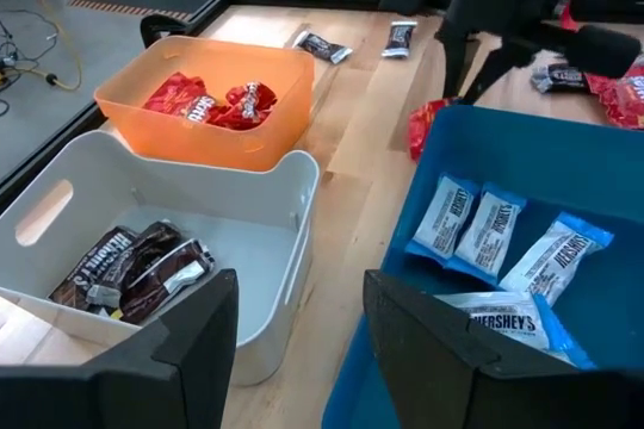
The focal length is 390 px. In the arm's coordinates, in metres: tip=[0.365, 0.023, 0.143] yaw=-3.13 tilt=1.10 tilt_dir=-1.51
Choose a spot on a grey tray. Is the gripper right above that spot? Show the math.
Grey tray: at (253, 257)
Spot straight below the gripper: (312, 427)
Gap right in the picture ~ -0.036 m
Gap up in the picture ~ 0.117 m
Picture right, in the arm's axes = (cos(yaw), sin(yaw)) = (cos(-3.13), sin(-3.13)) = (-1.000, -0.012)
Picture up, in the arm's axes = (-sin(yaw), cos(yaw)) = (0.012, -1.000)
Move = gap right * picture right + gap up * picture up = -0.036 * (-1.000, -0.012) + 0.117 * (0.012, -1.000) = (0.037, -0.117) m
Goal = tip + move = (0.365, 0.023) + (0.037, -0.117) = (0.402, -0.094) m
Length of the move = sqrt(0.037**2 + (-0.117)**2) = 0.123 m
Lined up (within 0.02 m)? 0.123 >= 0.02, so no
